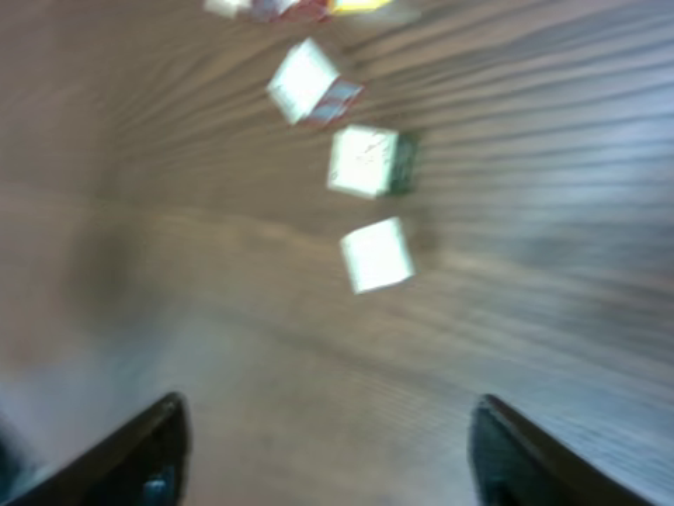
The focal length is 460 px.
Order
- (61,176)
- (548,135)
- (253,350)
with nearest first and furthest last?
(548,135), (253,350), (61,176)

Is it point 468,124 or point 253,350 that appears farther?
point 253,350

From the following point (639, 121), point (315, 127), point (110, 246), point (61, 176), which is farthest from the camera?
point (61, 176)

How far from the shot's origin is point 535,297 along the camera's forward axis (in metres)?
0.213

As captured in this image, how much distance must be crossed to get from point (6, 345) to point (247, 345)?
570mm

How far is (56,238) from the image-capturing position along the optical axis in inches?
20.70

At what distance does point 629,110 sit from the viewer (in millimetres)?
182

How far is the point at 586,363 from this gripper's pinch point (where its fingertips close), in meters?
0.158

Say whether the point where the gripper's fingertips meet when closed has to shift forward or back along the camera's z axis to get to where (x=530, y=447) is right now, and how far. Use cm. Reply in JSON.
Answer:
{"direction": "back", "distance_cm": 2.5}

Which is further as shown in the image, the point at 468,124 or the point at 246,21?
the point at 246,21

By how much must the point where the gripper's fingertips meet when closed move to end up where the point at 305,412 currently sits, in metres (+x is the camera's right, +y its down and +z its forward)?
(-0.020, 0.076, 0.219)

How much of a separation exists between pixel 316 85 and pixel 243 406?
0.811 ft

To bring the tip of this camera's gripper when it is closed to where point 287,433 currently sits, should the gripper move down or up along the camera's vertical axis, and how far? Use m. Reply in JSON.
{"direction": "down", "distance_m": 0.096}

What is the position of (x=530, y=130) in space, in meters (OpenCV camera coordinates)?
(0.086, -0.055, 0.205)

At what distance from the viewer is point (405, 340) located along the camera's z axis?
0.258 metres

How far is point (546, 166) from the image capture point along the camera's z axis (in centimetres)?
20.2

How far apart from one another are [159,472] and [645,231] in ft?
0.634

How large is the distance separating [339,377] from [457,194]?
13.8 cm

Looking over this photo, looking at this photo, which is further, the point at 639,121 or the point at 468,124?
the point at 468,124

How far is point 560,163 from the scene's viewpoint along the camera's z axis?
0.653 ft

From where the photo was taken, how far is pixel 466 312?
0.234 m

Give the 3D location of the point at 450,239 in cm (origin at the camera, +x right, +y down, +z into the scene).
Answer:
(5.8, -0.7, 23.4)

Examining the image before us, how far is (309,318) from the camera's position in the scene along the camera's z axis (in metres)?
0.300

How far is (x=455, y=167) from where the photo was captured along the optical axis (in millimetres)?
228

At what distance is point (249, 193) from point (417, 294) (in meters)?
0.142

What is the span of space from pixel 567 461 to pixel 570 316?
15.7cm

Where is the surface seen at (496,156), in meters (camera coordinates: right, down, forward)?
(0.075, -0.045, 0.215)
